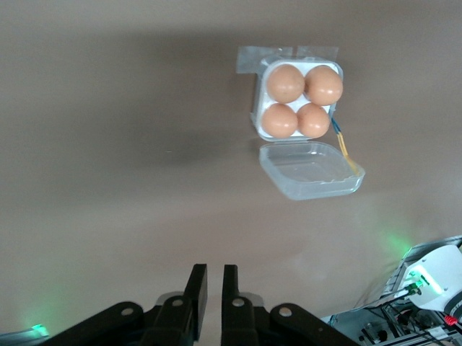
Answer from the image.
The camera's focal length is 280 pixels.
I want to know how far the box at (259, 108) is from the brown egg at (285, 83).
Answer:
0.045 m
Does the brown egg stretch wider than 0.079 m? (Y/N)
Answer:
N
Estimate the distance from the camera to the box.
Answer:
0.339 m
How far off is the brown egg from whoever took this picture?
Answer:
0.309 m
